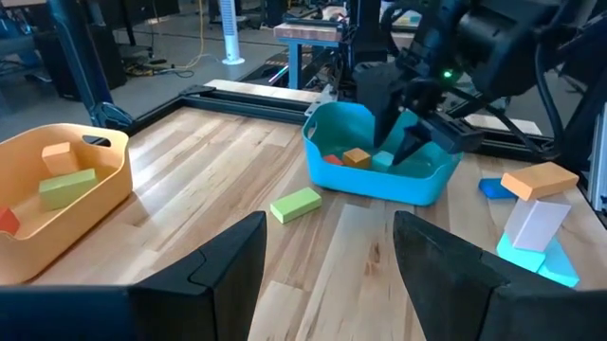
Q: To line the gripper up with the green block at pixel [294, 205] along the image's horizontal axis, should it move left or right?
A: Left.
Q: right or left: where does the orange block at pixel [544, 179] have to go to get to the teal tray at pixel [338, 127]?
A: Left.
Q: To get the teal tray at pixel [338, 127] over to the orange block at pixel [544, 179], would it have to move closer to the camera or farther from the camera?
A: Closer.
